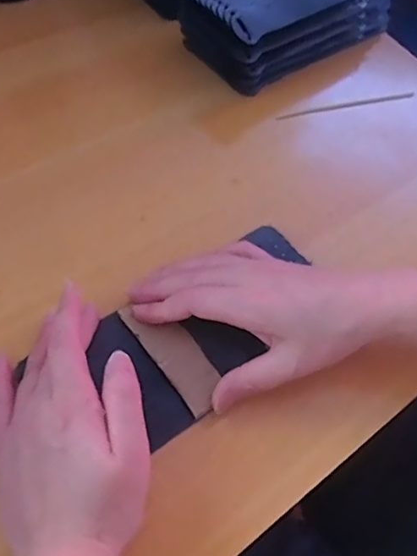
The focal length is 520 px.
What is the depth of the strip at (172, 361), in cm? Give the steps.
Opposite edges: (128, 306), (207, 413)
Physical size: about 8.3 cm
Size in pixels = sqrt((207 - 128)^2 + (413 - 306)^2) = 133 px
Depth = focal length * physical size / size in pixels = 520 * 8.3 / 133 = 32.5 cm
